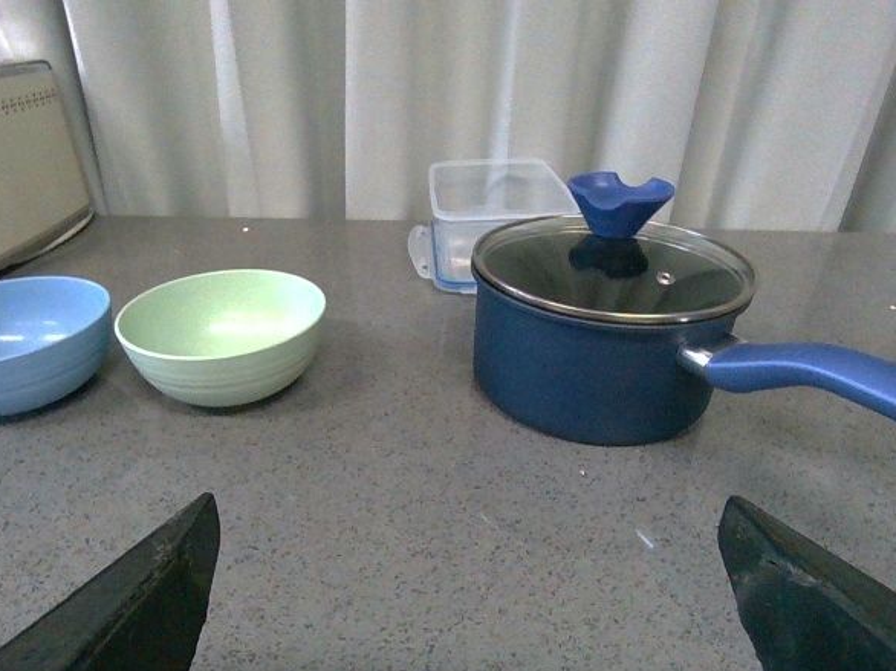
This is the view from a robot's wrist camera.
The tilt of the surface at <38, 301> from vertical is 29 degrees.
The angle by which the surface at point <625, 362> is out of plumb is 5 degrees.
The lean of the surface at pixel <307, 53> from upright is 3 degrees.
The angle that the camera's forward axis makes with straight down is 63 degrees.
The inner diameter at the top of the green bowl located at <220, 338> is 128 millimetres.
